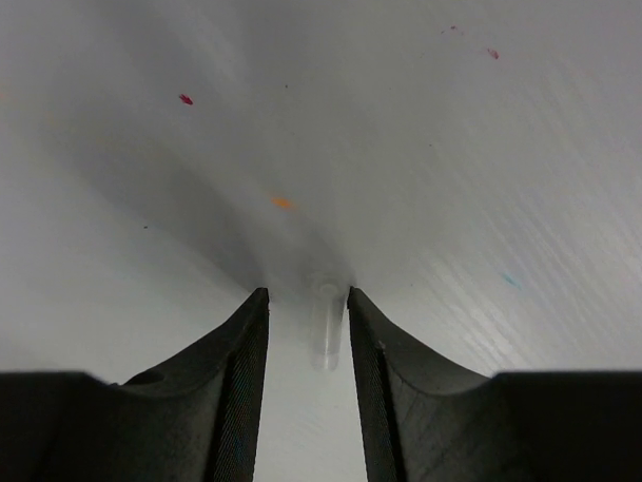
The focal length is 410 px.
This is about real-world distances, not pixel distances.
Measured point to point, pixel (206, 53) and pixel (358, 134) are 46 mm apart.
Going straight from pixel (273, 80) to pixel (105, 206) covers 69 mm.
Of pixel (26, 131) and pixel (66, 233), the one farther from the camera is pixel (66, 233).
Pixel (358, 134) sits 117 mm from the camera.
Pixel (26, 131) lies at a distance from pixel (412, 84) of about 111 mm.
Looking through the camera, pixel (273, 80) is about 109 mm away.
